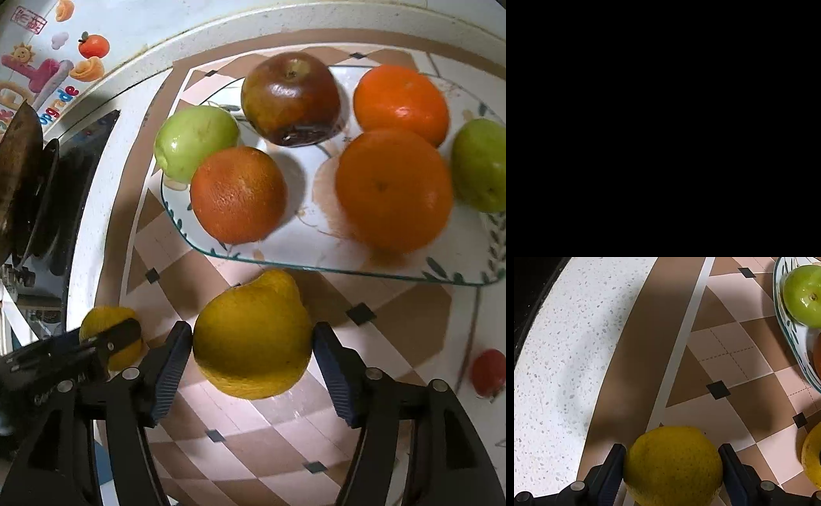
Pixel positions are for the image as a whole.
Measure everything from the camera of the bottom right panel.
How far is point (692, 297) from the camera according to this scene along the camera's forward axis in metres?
0.150

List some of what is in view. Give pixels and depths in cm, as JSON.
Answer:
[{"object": "plate", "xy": [782, 306], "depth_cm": 12.2}, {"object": "yellow lemon", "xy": [673, 471], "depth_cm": 8.4}, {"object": "white speckled counter", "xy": [567, 338], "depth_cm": 14.2}]

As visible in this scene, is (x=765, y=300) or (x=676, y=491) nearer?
(x=676, y=491)

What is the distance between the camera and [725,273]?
6.10 inches

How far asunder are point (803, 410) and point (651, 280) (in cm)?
17.3

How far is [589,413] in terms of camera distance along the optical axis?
0.135m

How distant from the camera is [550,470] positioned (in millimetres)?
128

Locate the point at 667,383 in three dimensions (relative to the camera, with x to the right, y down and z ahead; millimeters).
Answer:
(0, 1, 140)

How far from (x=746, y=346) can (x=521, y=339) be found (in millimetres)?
193

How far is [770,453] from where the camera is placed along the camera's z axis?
13.7 centimetres

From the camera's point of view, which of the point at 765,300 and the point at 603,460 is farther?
the point at 765,300

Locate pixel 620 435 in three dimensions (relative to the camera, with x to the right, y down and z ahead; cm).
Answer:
(-3.4, 3.8, 13.4)

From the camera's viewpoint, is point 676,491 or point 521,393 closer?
point 676,491

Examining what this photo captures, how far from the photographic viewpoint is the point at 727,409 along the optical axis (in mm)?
140

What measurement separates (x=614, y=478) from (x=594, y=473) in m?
0.011

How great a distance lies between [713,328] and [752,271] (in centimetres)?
8.2

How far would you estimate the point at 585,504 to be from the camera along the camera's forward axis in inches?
2.53

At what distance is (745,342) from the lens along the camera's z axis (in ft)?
0.483
